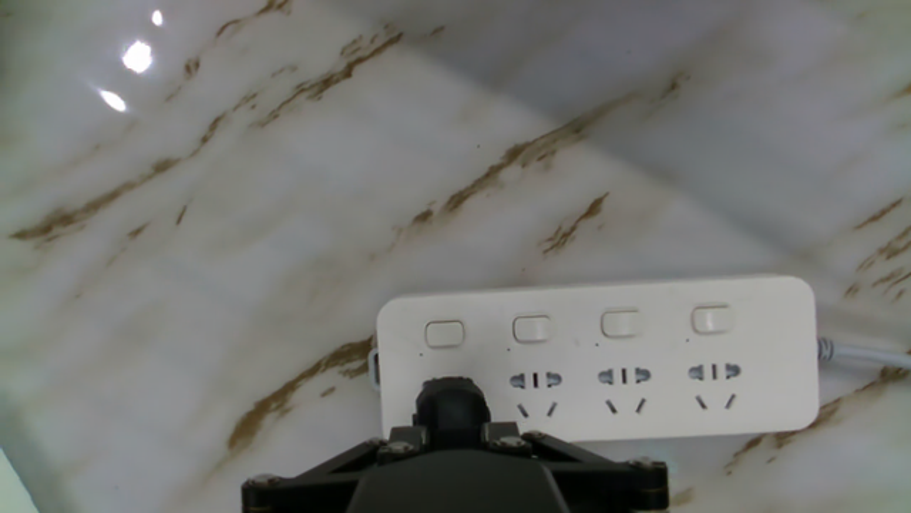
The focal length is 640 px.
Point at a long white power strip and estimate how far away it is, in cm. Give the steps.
Pixel: (669, 358)
Edges: (382, 374), (815, 351)
Span in pixels = √((815 - 382)² + (374 - 351)²) = 434 px
Physical span ≈ 16.9 cm
Distance from the camera = focal length × physical span / span in pixels = 640 × 16.9 / 434 = 24.9 cm
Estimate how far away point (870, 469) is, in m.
0.327
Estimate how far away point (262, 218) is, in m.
0.330
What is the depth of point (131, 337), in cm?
33.3
